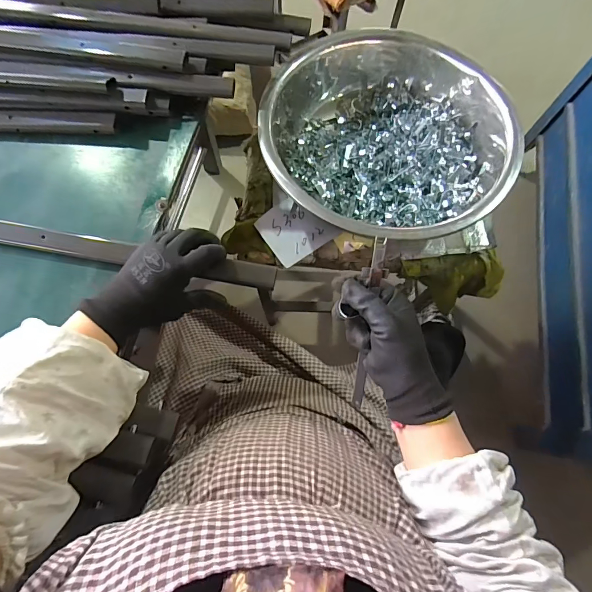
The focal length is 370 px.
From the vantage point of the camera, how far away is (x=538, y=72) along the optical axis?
1807mm

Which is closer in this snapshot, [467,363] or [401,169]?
[401,169]

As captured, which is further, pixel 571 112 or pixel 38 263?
pixel 571 112

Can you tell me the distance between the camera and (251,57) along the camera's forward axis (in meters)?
0.52

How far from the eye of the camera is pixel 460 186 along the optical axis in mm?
570

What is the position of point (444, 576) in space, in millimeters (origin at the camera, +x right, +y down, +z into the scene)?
(90, 170, 223)

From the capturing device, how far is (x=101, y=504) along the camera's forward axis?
1.139 ft

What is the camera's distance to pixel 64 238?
44.6 centimetres

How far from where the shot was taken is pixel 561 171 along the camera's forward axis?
1.05 metres

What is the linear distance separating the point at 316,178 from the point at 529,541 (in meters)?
0.51

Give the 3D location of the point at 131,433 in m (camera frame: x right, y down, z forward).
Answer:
(-0.166, 0.139, 0.372)

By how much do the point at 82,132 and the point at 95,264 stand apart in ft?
0.63

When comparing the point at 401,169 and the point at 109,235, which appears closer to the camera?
the point at 109,235

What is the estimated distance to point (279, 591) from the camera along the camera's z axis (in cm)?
16.1

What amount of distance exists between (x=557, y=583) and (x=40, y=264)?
59.8 centimetres

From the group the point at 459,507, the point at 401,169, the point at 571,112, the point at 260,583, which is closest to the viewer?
the point at 260,583

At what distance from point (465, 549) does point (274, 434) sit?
191 mm

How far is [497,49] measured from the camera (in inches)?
75.61

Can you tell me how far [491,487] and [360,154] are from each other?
1.593 feet

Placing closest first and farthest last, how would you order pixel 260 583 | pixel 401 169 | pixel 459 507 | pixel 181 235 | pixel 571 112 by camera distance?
pixel 260 583, pixel 459 507, pixel 181 235, pixel 401 169, pixel 571 112

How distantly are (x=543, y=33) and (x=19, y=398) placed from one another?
7.967ft

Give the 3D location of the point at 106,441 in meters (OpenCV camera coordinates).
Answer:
(-0.172, 0.132, 0.334)

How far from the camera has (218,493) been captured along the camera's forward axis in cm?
31.6
